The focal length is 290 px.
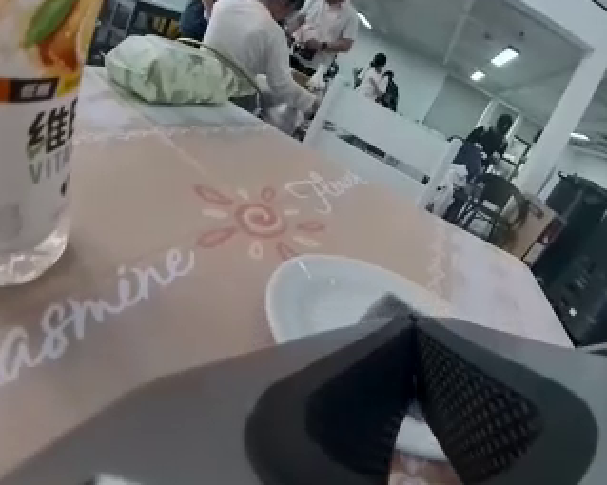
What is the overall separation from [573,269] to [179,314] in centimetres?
218.3

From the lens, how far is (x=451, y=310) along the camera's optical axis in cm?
19.4

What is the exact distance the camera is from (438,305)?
197 millimetres

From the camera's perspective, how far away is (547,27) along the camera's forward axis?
161.5 cm

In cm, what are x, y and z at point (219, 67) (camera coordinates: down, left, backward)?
(-23.9, 13.5, -38.1)

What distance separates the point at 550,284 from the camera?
1.546m

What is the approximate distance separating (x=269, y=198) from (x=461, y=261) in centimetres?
22.0

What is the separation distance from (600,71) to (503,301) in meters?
3.267

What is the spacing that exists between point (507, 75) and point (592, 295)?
352.1cm

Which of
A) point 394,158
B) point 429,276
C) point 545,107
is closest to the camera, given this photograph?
point 429,276

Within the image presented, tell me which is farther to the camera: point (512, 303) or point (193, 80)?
point (193, 80)

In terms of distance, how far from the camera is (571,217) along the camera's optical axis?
152.6cm

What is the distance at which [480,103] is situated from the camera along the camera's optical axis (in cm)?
349.0

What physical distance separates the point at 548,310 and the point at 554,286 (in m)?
1.897

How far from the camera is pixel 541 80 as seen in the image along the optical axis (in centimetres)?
247.4

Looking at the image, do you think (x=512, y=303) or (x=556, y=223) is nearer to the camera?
(x=512, y=303)

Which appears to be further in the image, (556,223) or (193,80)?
(556,223)

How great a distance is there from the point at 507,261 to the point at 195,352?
1.297 feet

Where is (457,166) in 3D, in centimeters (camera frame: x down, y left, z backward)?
(-60.4, -123.1, -204.3)

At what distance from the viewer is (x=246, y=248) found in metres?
0.206

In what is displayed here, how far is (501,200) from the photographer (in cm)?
210.5

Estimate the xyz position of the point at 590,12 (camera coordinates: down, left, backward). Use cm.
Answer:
(-219.2, -259.2, -122.1)

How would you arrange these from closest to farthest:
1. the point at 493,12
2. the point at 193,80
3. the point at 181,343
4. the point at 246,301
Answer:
the point at 181,343
the point at 246,301
the point at 193,80
the point at 493,12
